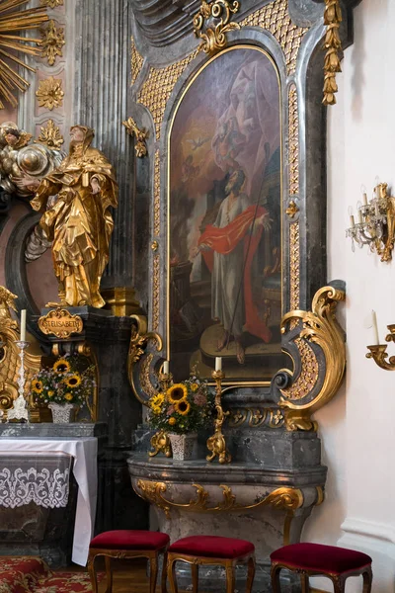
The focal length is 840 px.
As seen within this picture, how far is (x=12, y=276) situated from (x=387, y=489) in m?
4.38

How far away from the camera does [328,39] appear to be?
6.14 meters

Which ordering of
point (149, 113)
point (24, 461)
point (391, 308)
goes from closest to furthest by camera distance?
1. point (391, 308)
2. point (24, 461)
3. point (149, 113)

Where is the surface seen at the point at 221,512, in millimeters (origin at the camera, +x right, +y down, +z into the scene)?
(191, 1704, 6652)

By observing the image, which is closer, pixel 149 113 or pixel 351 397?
pixel 351 397

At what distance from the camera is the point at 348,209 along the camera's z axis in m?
6.27

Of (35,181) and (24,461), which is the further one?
(35,181)

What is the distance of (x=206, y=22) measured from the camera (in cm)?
767

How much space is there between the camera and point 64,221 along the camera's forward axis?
7.84 m

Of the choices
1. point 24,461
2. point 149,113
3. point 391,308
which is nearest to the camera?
point 391,308

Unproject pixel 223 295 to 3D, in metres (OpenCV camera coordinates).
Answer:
(0.23, -0.01, 7.26)

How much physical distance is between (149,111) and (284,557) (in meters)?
4.69

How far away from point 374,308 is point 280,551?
1782 mm

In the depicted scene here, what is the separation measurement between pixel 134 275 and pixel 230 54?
7.47ft

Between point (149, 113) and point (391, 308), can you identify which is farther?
point (149, 113)

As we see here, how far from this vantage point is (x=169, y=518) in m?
6.88

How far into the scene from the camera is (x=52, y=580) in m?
6.65

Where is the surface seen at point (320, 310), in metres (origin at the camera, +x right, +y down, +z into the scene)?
(0.93, 0.11, 6.36)

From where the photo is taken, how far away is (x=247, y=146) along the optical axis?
23.7 ft

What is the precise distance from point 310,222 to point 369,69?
1221 mm

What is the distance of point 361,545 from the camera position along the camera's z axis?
5.77 m

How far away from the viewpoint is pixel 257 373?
22.6ft

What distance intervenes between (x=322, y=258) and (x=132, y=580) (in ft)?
9.83
